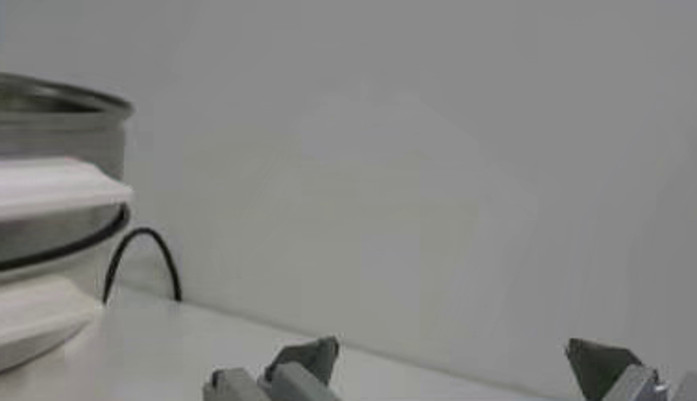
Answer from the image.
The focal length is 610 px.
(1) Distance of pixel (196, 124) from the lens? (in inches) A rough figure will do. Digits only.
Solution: 25
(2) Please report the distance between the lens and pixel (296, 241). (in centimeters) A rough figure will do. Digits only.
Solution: 61
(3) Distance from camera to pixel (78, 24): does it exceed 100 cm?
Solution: nope
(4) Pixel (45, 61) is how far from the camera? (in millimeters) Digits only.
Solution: 699
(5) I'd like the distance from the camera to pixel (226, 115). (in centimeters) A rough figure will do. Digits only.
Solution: 62
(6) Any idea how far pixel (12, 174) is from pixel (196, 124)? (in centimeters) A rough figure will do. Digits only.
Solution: 36
